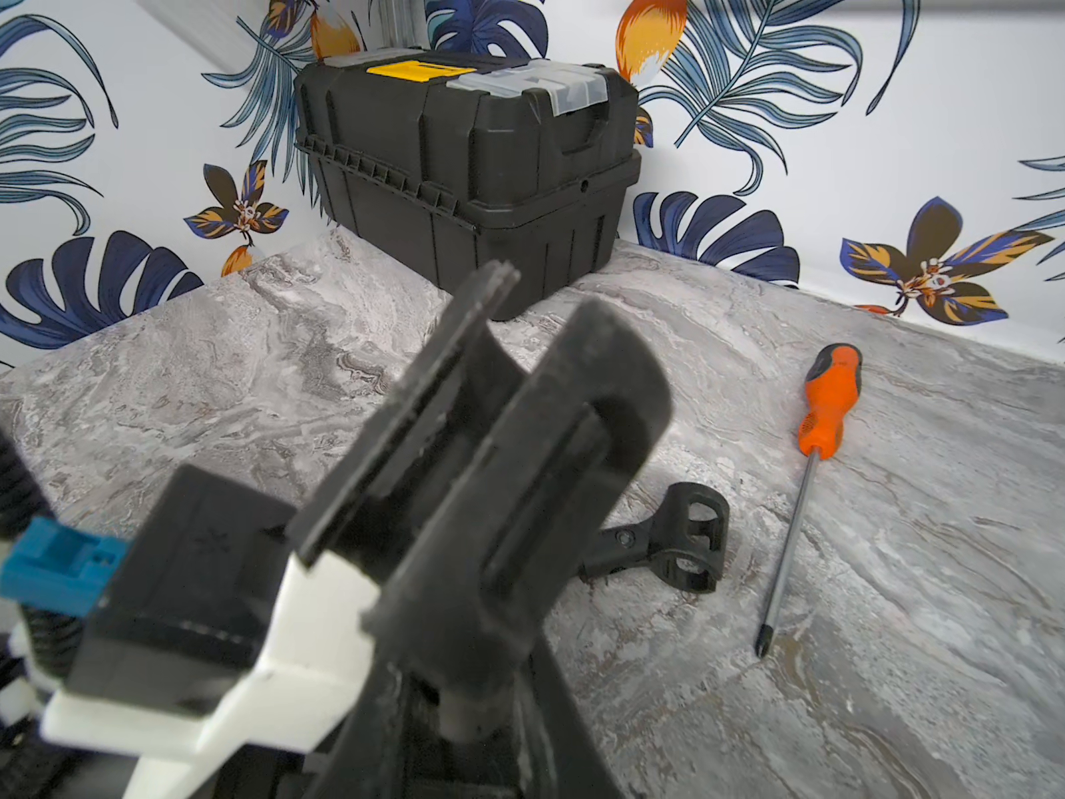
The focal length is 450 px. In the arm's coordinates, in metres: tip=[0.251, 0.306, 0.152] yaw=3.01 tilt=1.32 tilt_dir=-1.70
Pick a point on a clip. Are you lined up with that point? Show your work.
Clip: pixel (681, 537)
Going straight down, the gripper lands at: (480, 797)
Offset right in the image ≈ 0.111 m
Offset up in the image ≈ 0.097 m
Image right, in the arm's axes = (cos(yaw), sin(yaw)) = (cos(3.01), sin(3.01)) = (-0.991, 0.131)
Image up, in the arm's axes = (-sin(yaw), cos(yaw)) = (-0.131, -0.991)
Move = offset right × image right + offset up × image up = 0.111 × (-0.991, 0.131) + 0.097 × (-0.131, -0.991) = (-0.123, -0.082) m
New position = tip + move = (0.251, 0.306) + (-0.123, -0.082) = (0.128, 0.224) m
Distance to move = √((-0.123)² + (-0.082)²) = 0.148 m
Lined up (within 0.02 m)? 0.148 ≥ 0.02, so no
